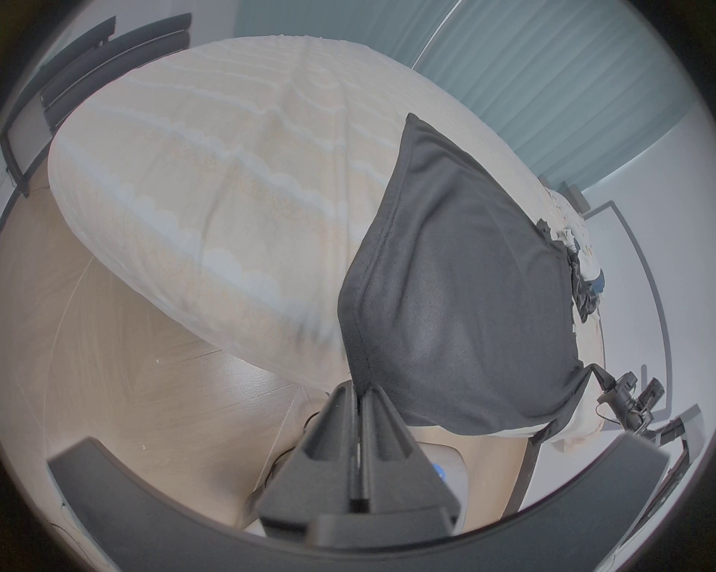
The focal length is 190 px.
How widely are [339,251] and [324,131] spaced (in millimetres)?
147

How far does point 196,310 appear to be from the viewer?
110mm

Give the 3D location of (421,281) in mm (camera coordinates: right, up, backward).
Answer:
(51, 4, -151)

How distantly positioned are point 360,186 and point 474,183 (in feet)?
0.700

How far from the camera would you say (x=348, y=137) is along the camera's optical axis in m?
0.182

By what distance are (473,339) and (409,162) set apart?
202 mm

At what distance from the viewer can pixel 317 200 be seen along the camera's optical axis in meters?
0.138

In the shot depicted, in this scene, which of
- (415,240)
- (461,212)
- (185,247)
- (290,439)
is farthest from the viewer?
(290,439)

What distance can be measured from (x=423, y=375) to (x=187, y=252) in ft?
0.598

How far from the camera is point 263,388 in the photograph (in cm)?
43.0

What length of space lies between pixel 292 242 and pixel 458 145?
0.433 meters

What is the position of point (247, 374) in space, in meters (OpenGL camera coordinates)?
(-0.278, -0.225, -0.426)

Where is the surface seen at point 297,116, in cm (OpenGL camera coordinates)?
(-6.6, 18.7, -16.4)

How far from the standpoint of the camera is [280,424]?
419 mm

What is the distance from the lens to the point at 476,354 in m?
0.155

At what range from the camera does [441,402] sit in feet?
0.459

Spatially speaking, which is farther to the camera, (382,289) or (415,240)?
(415,240)

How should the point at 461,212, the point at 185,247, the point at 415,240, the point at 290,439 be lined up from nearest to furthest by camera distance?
1. the point at 185,247
2. the point at 415,240
3. the point at 461,212
4. the point at 290,439

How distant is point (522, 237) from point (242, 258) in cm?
39.5

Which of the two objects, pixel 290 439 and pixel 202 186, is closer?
pixel 202 186

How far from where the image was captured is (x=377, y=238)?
0.470 feet

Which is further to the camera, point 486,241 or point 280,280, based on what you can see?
point 486,241

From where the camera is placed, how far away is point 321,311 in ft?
0.384
